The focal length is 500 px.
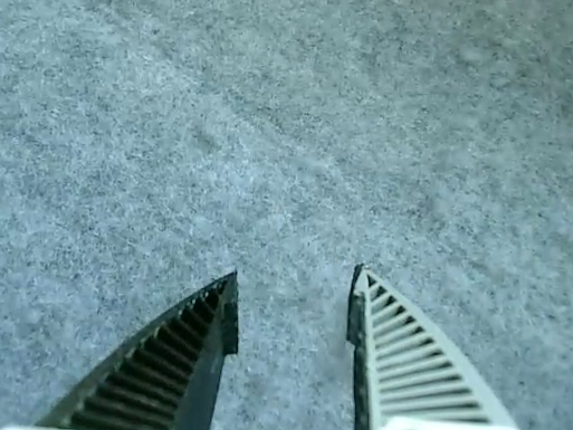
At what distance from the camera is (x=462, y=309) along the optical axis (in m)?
0.187

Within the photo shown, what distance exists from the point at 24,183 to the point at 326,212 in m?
0.110

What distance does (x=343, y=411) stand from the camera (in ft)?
0.544

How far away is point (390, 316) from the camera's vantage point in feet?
0.382

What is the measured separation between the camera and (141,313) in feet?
0.543

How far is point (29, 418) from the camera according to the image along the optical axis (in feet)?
0.484

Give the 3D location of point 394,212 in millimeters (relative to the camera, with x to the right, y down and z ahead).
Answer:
(42, -1, 198)

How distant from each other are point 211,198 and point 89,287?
52 millimetres

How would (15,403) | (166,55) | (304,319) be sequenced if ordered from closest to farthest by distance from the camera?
(15,403) → (304,319) → (166,55)

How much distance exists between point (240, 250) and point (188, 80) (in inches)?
2.96

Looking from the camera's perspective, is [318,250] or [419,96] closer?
[318,250]

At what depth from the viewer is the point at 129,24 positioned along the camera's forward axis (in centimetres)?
21.0

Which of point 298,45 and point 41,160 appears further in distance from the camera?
point 298,45

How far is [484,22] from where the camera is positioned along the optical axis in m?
0.248

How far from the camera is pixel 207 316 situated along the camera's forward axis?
0.116 metres

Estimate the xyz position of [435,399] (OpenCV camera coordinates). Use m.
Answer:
(0.026, 0.033, 0.090)

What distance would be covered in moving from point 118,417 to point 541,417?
0.500 ft

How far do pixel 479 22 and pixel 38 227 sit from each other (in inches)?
8.51

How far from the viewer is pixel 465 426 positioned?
82mm

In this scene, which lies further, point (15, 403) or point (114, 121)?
point (114, 121)

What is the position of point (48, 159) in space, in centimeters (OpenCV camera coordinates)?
(-8.6, -2.0, 18.0)

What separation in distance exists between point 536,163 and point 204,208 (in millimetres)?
142

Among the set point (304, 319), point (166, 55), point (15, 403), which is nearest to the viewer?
point (15, 403)
